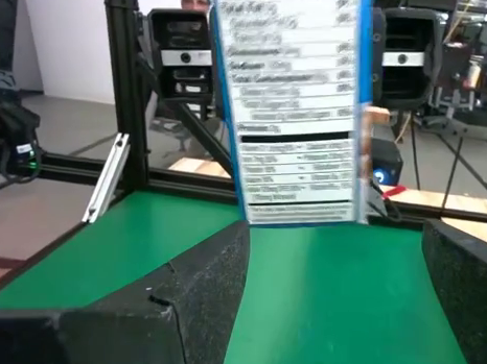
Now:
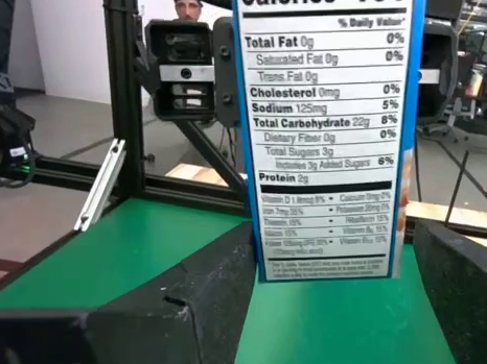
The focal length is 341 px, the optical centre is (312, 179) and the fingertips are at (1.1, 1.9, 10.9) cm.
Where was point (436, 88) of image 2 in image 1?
[421, 70]
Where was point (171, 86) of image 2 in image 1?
[173, 70]
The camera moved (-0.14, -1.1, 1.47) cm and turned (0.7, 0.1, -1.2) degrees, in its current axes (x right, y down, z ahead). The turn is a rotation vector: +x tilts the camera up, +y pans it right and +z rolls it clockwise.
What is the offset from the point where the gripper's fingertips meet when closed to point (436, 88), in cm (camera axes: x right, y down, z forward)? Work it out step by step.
In image 1: (421, 70)
Lens distortion: small, but the point shifts too little to triangulate reliably
Depth by eye ≈ 21.5 cm
Right of the camera = (x - centre x) · depth / focal length = (436 - 312) · 21.5 / 341 = 7.8 cm
Down from the camera = (y - centre y) · depth / focal length = (88 - 179) · 21.5 / 341 = -5.7 cm
From the fingertips = (right, down, depth) - fingertips = (7.8, -5.7, 21.5) - (1.1, 1.9, 10.9) = (6.7, -7.6, 10.6) cm
Would the fingertips close on that exact spot? no
